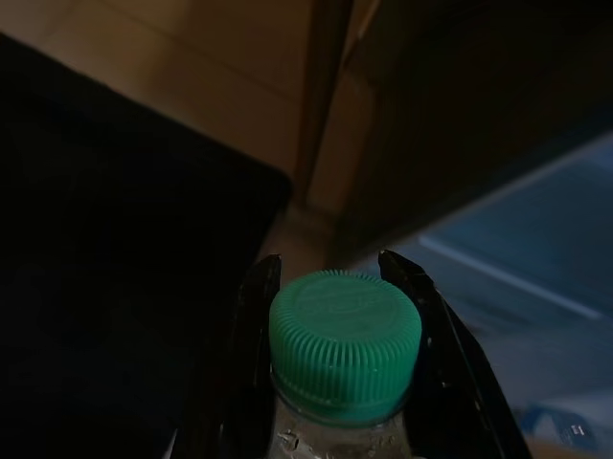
1. the depth at pixel (423, 356)?
0.070 metres
2. the depth at pixel (363, 376)?
0.062 metres
3. the depth at pixel (211, 120)?
0.843 metres
